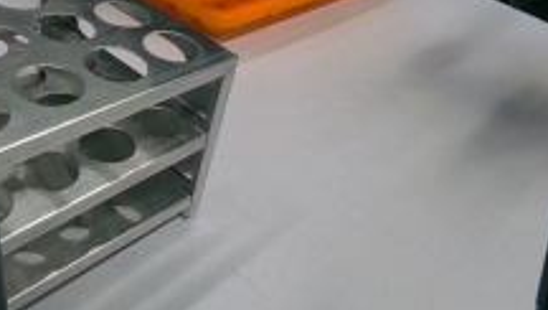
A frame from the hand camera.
Query: How far does the camera sit from pixel x=473, y=13?
Result: It's roughly 0.519 m from the lens.
Query: How far does the camera sit from pixel x=331, y=163?
Result: It's roughly 0.282 m from the lens.
Query: How far does the camera sit from pixel x=145, y=59?
Result: It's roughly 0.163 m from the lens.
Query: How far does the camera sit from pixel x=300, y=245?
Result: It's roughly 0.231 m from the lens.
Query: How far does the camera sit from pixel x=49, y=214?
Result: It's roughly 0.146 m from the lens.
Query: How far does the camera sit from pixel x=437, y=151?
Result: It's roughly 0.321 m from the lens.
Query: Find the distance between pixel x=224, y=64 and the camera.
Result: It's 0.179 m away.
